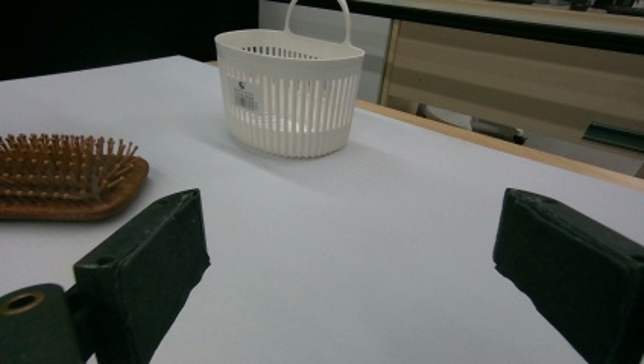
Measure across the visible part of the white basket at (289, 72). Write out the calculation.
Real span ≈ 14.1 cm
Edges: (221, 89), (360, 70)
Span in pixels = √((360 - 221)² + (89 - 70)²) = 140 px
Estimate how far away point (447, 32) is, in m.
1.290
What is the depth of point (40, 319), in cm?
5.2
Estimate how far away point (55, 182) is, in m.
0.232
